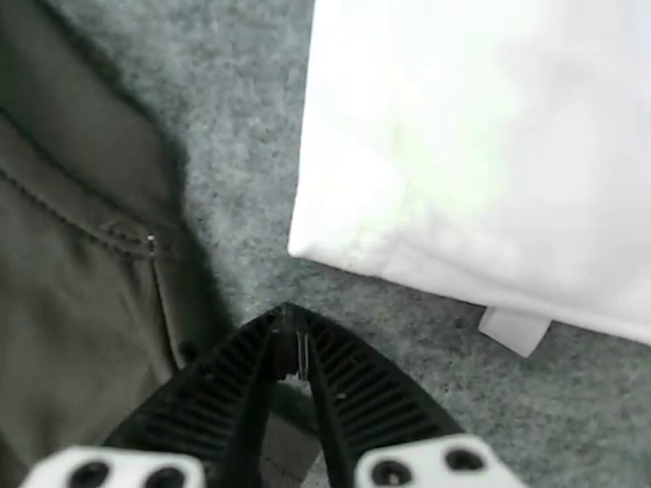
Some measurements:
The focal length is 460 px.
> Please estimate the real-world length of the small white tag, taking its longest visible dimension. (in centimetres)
Approximately 1.6cm
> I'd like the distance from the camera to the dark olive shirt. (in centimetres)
Approximately 10.1cm
